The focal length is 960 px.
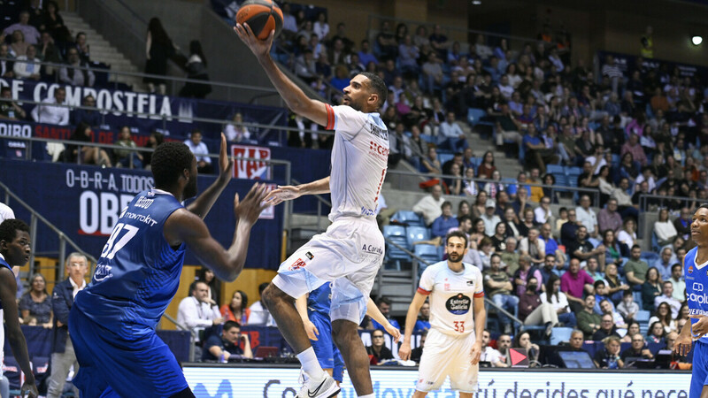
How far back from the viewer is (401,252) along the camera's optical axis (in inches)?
683

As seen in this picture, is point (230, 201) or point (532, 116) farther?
point (532, 116)

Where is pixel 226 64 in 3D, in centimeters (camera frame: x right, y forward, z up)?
(-304, 2273, 321)

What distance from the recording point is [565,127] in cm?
2397

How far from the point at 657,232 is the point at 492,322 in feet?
20.5

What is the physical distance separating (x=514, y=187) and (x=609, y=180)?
12.1 feet

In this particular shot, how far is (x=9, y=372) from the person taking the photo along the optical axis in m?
11.5

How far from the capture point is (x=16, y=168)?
1437 centimetres

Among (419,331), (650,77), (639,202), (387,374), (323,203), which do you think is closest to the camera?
(387,374)

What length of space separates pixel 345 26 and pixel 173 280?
2221 centimetres

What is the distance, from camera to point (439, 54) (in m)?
25.2

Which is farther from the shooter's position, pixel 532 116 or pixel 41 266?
pixel 532 116

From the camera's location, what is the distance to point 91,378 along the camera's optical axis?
5117 mm

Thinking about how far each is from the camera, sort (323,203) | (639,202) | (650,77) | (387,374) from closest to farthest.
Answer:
(387,374) < (323,203) < (639,202) < (650,77)

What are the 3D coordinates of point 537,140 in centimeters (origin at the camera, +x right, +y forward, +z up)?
(444, 2314, 142)

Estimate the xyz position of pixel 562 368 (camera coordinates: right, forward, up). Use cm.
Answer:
(260, 1196, -212)

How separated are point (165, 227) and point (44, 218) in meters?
9.85

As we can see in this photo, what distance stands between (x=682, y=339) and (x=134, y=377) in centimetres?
518

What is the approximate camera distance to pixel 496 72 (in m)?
25.8

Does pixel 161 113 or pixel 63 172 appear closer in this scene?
pixel 63 172

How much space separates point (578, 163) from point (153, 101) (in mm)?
10620

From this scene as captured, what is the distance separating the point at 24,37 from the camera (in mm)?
18656

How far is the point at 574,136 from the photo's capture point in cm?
2403
